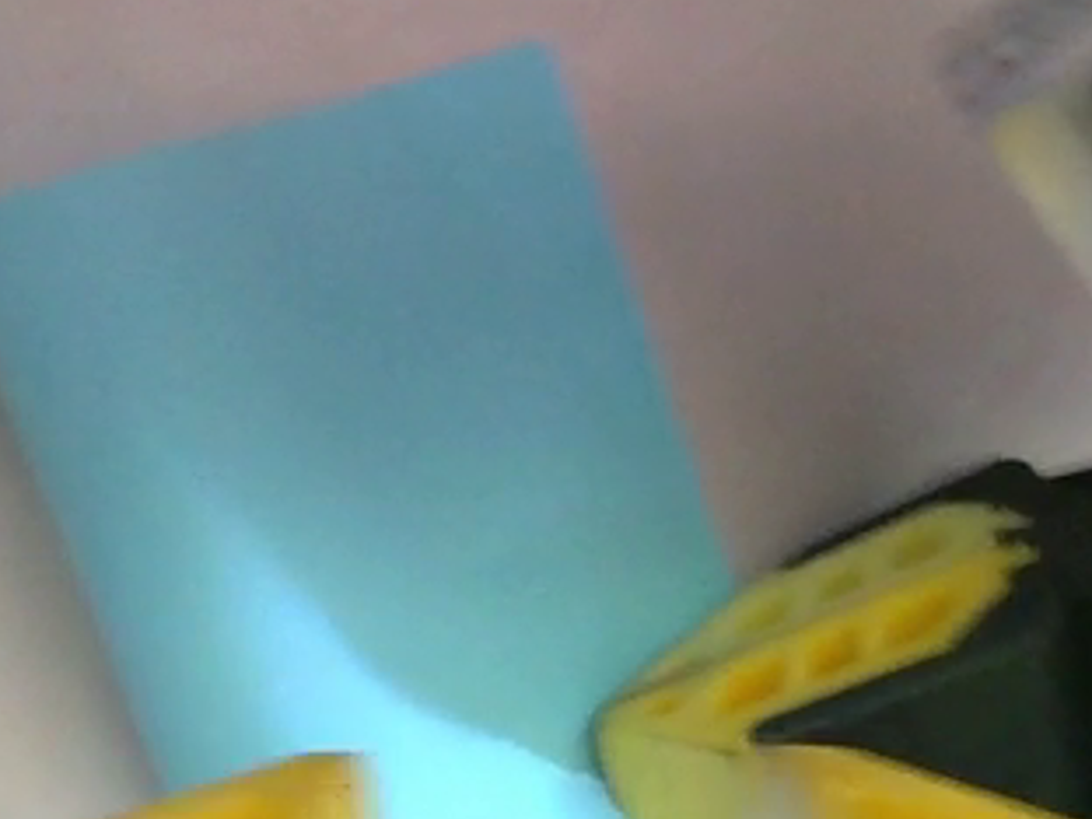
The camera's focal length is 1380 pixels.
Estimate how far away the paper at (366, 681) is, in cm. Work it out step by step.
Physical span: about 8.7 cm
Edges: (150, 755), (723, 561)
Apparent span = sqrt((723 - 150)^2 + (755 - 561)^2) = 605 px
Distance = focal length * physical span / apparent span = 1380 * 8.7 / 605 = 19.8 cm
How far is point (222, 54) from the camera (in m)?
0.177
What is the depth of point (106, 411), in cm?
16.9
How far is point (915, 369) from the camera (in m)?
0.229
